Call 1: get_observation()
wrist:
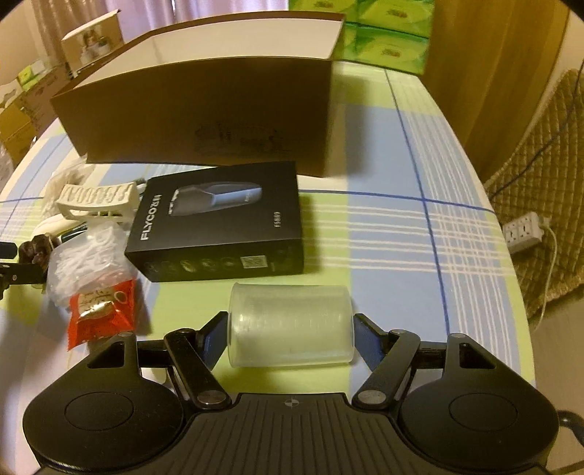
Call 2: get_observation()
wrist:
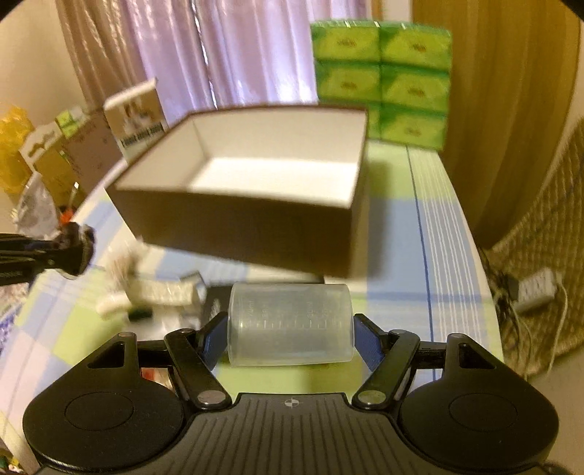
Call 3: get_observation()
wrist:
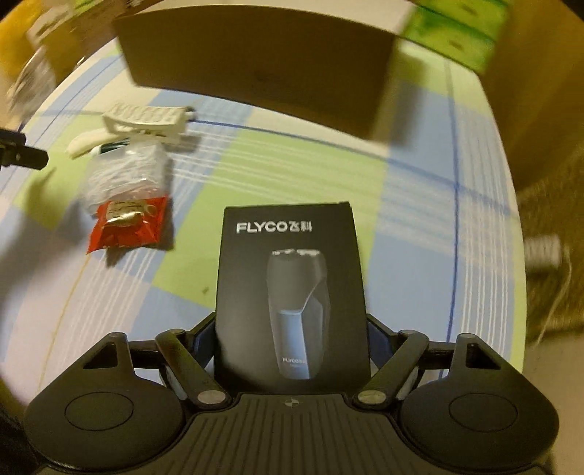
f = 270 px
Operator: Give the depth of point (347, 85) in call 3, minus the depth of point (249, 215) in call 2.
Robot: -3.0 inches.
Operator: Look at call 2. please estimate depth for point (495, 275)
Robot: Roughly 22.5 inches.
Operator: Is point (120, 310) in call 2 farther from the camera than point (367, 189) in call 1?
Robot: Yes.
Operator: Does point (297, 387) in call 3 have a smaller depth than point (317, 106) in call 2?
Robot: Yes.
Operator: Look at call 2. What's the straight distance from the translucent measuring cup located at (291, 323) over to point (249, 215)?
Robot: Roughly 6.5 inches.
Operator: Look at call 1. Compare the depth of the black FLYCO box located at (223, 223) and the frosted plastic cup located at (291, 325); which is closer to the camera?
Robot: The frosted plastic cup.
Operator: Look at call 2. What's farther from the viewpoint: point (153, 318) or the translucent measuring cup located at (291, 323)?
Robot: Point (153, 318).
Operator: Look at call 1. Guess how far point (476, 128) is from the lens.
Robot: Roughly 22.8 inches.
